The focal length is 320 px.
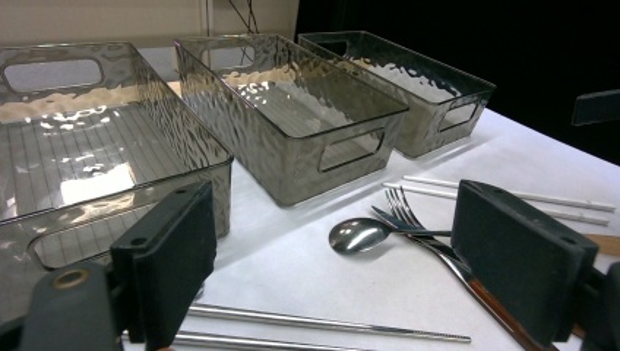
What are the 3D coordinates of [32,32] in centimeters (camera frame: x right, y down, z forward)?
(-114.0, -58.9, 129.8)

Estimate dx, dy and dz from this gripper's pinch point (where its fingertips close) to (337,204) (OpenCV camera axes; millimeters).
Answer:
(17, 20, 196)

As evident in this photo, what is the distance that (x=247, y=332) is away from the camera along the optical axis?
0.659 ft

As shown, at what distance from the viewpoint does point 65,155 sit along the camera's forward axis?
0.303 metres

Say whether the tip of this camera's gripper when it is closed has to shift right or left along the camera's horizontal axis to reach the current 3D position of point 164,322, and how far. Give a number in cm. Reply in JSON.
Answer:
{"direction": "left", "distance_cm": 4.0}

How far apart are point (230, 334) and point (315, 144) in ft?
0.494

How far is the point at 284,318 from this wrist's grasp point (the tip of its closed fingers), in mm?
133

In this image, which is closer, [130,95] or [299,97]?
[130,95]

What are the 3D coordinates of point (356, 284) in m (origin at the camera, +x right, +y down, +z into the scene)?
(0.035, 0.082, 0.240)

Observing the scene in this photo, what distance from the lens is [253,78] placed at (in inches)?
19.47

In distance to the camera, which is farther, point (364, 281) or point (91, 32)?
point (91, 32)

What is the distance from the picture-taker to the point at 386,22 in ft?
3.681

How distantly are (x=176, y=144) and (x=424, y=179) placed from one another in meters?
0.272

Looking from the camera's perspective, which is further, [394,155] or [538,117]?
[538,117]

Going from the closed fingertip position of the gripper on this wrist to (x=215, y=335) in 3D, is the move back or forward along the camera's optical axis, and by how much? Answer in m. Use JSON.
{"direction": "forward", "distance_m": 0.082}

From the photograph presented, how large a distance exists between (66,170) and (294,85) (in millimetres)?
307

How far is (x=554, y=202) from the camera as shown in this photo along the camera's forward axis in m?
0.365

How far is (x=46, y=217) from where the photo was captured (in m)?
0.158

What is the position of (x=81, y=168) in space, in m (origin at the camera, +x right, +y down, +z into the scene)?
(-0.212, -0.007, 0.292)

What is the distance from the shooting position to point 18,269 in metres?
0.166

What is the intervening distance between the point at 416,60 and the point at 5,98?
0.532 m

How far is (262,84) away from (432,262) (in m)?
0.368

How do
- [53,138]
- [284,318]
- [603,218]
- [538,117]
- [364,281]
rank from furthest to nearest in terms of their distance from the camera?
[538,117]
[603,218]
[53,138]
[364,281]
[284,318]

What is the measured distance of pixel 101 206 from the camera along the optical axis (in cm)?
17.3

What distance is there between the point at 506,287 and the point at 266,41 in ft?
1.535

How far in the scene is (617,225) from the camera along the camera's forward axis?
345 mm

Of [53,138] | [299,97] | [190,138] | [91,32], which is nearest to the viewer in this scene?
[190,138]
